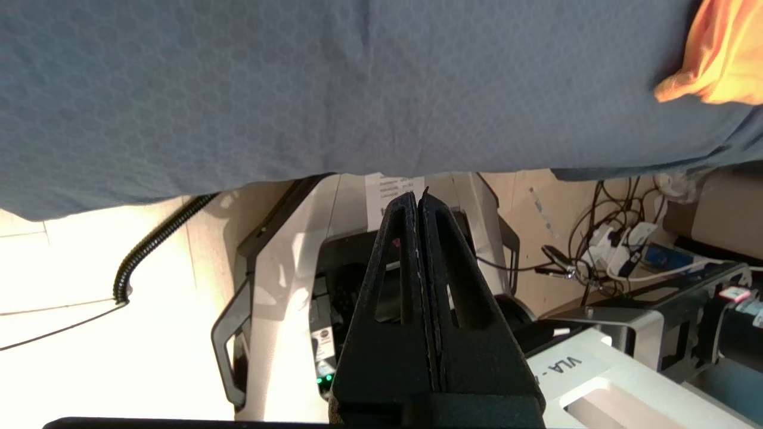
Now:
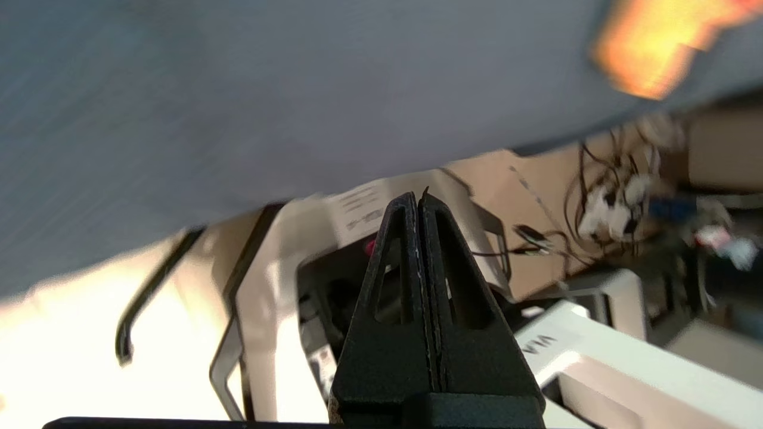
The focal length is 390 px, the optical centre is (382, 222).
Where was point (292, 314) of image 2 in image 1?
[306, 288]
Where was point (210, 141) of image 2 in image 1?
[348, 94]
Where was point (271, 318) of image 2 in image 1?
[286, 287]
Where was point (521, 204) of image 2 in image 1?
[533, 226]
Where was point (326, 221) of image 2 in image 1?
[361, 203]
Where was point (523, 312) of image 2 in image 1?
[554, 332]
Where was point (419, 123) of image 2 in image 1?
[528, 123]
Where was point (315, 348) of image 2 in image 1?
[318, 326]
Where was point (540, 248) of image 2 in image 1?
[567, 271]
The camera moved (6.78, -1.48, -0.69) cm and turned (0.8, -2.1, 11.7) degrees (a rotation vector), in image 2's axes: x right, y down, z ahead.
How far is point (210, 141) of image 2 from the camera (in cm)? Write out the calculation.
Same point in image 1: (348, 94)
Lens distortion: small
Corrected for the turn = (348, 94) rotated by (-0.8, 2.1, -11.7) degrees = (338, 108)
Disparity in x = 338 - 210 = 128 px
Pixels from centre = 338 - 382 = -44 px
Depth = (focal length × move right - pixels from centre × move ahead) / disparity = (390 × 6.78 - (-44) × (-0.69)) / 128 = (2644.2 - 30.36) / 128 = 2613.84 / 128 = 20.4 cm
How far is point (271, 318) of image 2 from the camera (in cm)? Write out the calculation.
Same point in image 1: (286, 287)
Lens distortion: small
Corrected for the turn = (286, 287) rotated by (-0.8, 2.1, -11.7) degrees = (316, 309)
Disparity in x = 316 - 271 = 45 px
Pixels from centre = 316 - 382 = -66 px
Depth = (focal length × move right - pixels from centre × move ahead) / disparity = (390 × 6.78 - (-66) × (-0.69)) / 45 = (2644.2 - 45.54) / 45 = 2598.66 / 45 = 57.7 cm
